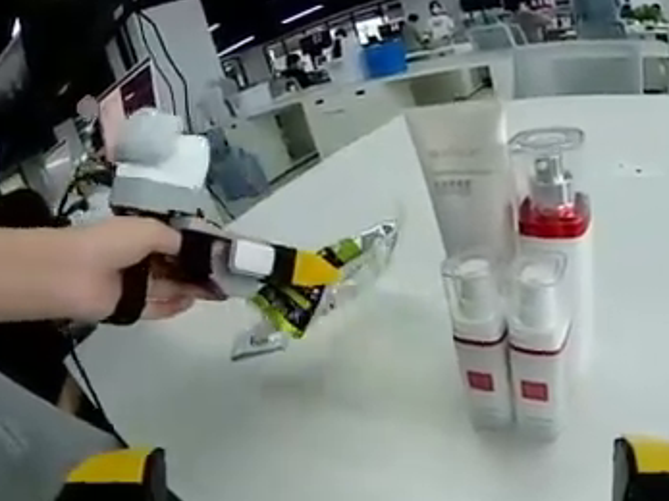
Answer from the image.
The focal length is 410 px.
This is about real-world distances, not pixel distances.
* **the spot at <421, 214> / the spot at <535, 432> distance:** 14.5 inches
* **nearest pick (the red-collared pump bottle near <552, 264>, the spot at <321, 218>):** The red-collared pump bottle near <552, 264>
* **deeper of the spot at <160, 8> and the spot at <535, 432>:** The spot at <160, 8>
* **dist the spot at <149, 170> to the red-collared pump bottle near <552, 264>:** 9.7 inches
